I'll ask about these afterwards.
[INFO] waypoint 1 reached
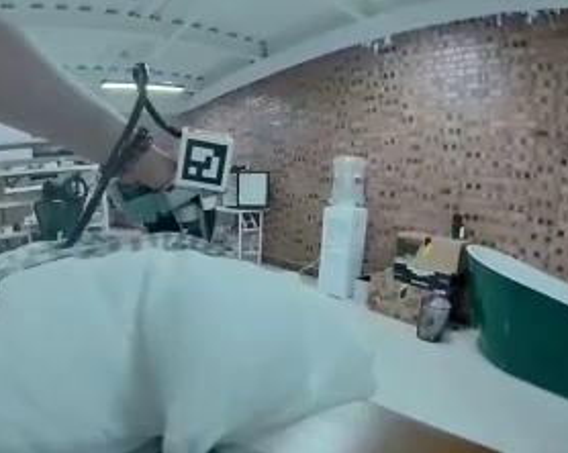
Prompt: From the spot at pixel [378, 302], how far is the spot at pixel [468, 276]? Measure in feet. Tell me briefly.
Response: Roughly 2.4 feet in a straight line.

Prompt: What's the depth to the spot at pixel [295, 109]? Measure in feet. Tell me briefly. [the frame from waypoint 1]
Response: Its depth is about 12.3 feet.

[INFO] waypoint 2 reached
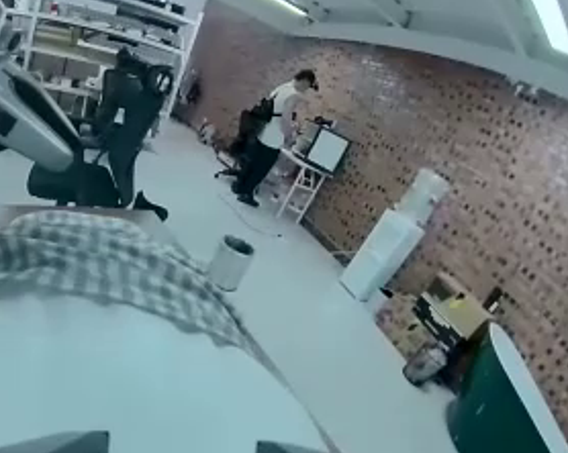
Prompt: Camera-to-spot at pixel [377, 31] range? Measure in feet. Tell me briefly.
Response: The camera is 12.5 feet from the spot at pixel [377, 31].

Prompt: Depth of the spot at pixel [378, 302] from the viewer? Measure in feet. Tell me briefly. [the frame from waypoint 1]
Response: It's roughly 8.5 feet from the lens.

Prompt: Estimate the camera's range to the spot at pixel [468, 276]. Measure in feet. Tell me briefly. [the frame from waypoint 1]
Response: The spot at pixel [468, 276] sits about 8.0 feet away.

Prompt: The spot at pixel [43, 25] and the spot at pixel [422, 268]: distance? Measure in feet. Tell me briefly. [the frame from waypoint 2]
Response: Best guess: 15.7 feet.

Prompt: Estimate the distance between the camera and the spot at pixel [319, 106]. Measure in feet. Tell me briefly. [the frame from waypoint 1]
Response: 11.5 feet.

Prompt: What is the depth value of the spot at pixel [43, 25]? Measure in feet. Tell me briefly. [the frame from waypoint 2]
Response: Looks like 8.9 feet.

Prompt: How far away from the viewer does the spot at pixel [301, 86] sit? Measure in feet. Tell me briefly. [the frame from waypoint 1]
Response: Roughly 12.1 feet.

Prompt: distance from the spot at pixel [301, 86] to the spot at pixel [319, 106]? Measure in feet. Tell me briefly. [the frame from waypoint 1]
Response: I get 1.3 feet.

